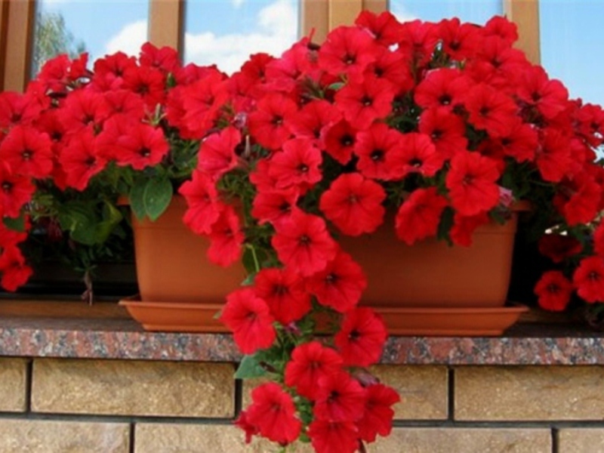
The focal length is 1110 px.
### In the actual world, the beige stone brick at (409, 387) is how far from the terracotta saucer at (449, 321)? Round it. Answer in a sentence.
In the real scene, the beige stone brick at (409, 387) and the terracotta saucer at (449, 321) are separated by 10 centimeters, point to point.

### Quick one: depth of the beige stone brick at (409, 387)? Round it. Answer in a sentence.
The z-distance from the camera to the beige stone brick at (409, 387) is 134 centimeters.

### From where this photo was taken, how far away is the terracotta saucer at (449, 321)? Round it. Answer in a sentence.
The camera sees the terracotta saucer at (449, 321) at a depth of 133 centimeters.

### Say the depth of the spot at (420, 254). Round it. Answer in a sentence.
Seen from the camera, the spot at (420, 254) lies at a depth of 133 centimeters.

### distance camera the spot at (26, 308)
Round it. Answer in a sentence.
From the lens, the spot at (26, 308) is about 160 centimeters away.

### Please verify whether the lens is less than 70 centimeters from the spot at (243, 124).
No

